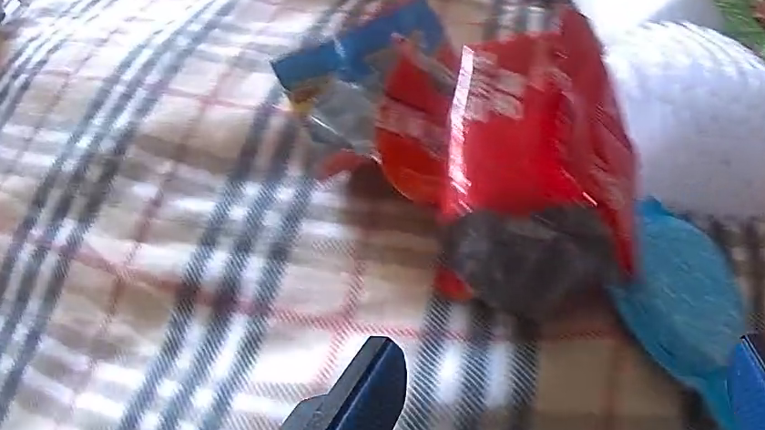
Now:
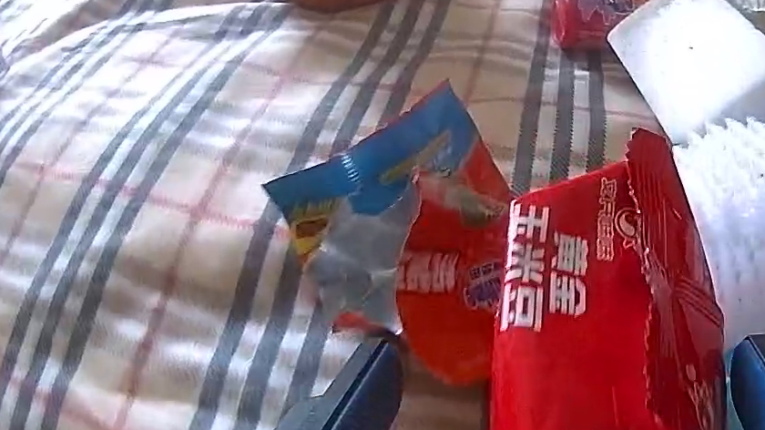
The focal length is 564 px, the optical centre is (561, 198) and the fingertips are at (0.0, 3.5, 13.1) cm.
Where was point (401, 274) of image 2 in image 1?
[379, 116]
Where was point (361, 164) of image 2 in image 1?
[349, 47]
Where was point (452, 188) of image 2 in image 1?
[422, 54]
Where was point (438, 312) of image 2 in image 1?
[408, 149]
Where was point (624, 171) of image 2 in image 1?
[557, 37]
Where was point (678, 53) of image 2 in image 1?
out of view
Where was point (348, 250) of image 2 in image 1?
[335, 122]
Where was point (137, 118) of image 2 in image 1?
[154, 36]
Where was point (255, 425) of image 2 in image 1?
[246, 260]
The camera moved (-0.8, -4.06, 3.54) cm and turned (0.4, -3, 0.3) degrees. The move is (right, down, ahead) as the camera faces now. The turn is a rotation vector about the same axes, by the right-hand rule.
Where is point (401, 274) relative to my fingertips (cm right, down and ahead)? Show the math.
In image 1: (379, 116)
Lens distortion: small
Without the rotation = (379, 116) rotated by (-0.4, 3, -0.3) degrees = (411, 122)
Shift in y = 122 - 274 = -152 px
Pixels from centre = 122 - 198 = -76 px
Depth = (focal length * move down - pixels from centre * move ahead) / shift = (564 * (-4.06) - (-76) * 3.54) / (-152) = (-2289.84 - (-269.04)) / (-152) = -2020.8 / (-152) = 13.3 cm
Right of the camera ≈ -3.9 cm
Down from the camera ≈ 1.9 cm
Offset = (right, down, depth) - fingertips = (-3.9, 1.9, 13.3) - (0.0, 3.5, 13.1) = (-3.9, -1.6, 0.2) cm
Between the fingers? maybe
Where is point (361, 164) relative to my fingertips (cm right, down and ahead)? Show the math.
In image 1: (349, 47)
Lens distortion: too large to triangulate
Estimated depth ≈ 14.4 cm
Right of the camera ≈ -5.4 cm
Down from the camera ≈ -0.9 cm
Offset = (right, down, depth) - fingertips = (-5.4, -0.9, 14.4) - (0.0, 3.5, 13.1) = (-5.4, -4.4, 1.3) cm
Between the fingers? no
